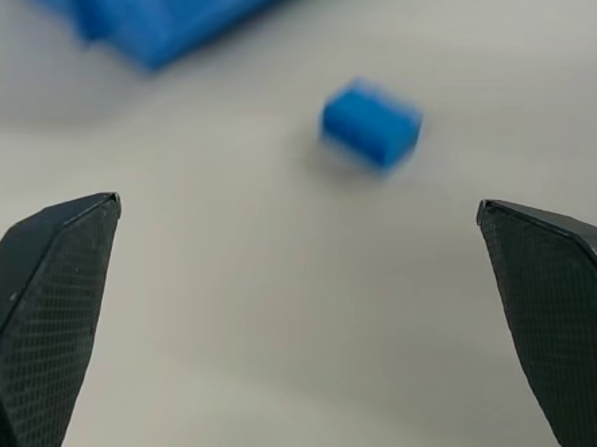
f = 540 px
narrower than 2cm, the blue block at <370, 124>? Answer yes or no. no
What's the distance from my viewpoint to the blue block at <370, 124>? About 189mm from the camera.
